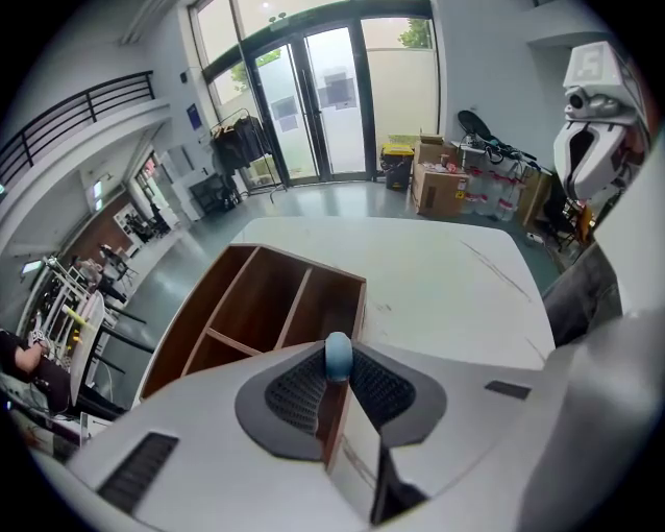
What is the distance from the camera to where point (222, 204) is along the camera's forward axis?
8.598 feet

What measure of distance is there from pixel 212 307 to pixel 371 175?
276.0 cm

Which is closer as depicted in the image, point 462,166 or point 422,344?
point 422,344

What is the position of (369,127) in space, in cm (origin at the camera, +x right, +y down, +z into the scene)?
(51.5, -194.5, 176.2)

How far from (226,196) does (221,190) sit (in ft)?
0.57

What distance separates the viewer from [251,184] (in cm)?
290.7

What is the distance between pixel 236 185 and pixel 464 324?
3.55 m

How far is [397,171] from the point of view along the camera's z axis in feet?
6.13

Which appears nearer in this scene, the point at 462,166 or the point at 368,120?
the point at 462,166

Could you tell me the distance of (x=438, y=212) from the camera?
1.51 m

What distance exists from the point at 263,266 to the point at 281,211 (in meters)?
2.30

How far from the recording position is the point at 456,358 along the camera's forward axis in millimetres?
144

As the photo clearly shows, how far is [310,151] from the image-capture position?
2246 mm

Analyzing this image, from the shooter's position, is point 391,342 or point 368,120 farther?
point 368,120

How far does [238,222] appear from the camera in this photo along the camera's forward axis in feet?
7.55

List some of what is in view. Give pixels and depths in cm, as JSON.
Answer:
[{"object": "box", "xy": [257, 307], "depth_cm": 16.1}]

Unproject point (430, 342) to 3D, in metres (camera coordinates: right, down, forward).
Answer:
(0.121, 0.095, 0.164)

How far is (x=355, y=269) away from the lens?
0.860ft
